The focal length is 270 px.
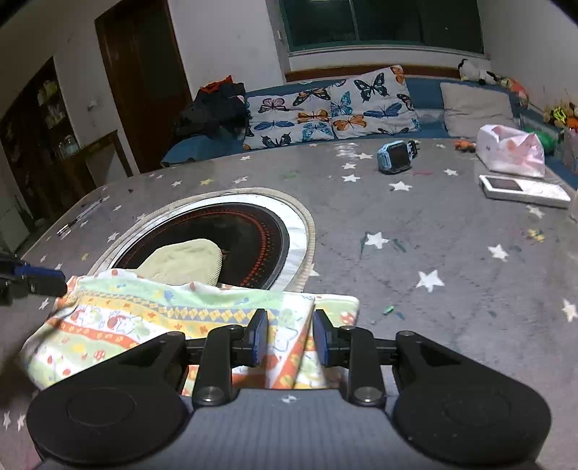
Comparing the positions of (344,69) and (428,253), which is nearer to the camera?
(428,253)

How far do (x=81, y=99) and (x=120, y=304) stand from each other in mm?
3152

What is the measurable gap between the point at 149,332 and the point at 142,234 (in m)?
0.225

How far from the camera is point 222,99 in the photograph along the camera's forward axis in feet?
5.301

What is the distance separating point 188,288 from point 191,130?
1.489m

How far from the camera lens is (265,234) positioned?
295mm

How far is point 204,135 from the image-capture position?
1434 millimetres

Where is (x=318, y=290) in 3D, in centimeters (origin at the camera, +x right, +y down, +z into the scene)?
(2.3, 3.2, 21.0)

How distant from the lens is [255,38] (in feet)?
5.072

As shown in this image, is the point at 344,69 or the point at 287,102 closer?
the point at 287,102

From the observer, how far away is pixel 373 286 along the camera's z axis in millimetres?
202

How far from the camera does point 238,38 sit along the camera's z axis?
5.068 ft

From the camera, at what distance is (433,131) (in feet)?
5.004

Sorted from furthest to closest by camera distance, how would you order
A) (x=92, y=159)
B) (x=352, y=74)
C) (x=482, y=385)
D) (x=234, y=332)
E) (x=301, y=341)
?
(x=92, y=159), (x=352, y=74), (x=301, y=341), (x=234, y=332), (x=482, y=385)

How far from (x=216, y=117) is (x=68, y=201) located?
110.91 inches

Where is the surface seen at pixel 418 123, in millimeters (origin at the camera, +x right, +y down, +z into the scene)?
(875, -856, 1527)

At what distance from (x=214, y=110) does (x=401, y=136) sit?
47.27 inches

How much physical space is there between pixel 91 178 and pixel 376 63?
10.925ft

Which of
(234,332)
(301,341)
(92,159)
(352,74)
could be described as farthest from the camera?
(92,159)

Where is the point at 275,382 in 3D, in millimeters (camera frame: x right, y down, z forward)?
(-7, 67, 124)

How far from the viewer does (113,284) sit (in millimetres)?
226

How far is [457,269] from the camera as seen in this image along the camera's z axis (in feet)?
0.642

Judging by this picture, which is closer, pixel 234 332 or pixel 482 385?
pixel 482 385
